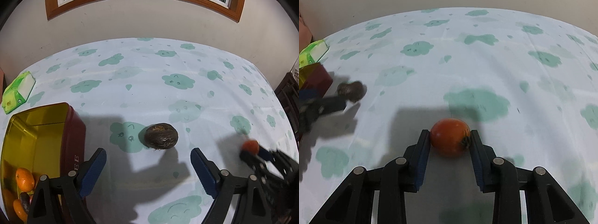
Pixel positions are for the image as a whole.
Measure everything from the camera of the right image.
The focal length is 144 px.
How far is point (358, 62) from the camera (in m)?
0.249
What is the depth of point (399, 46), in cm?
26.3
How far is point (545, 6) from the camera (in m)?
0.570
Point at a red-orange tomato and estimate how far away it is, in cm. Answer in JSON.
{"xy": [450, 137], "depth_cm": 10.3}
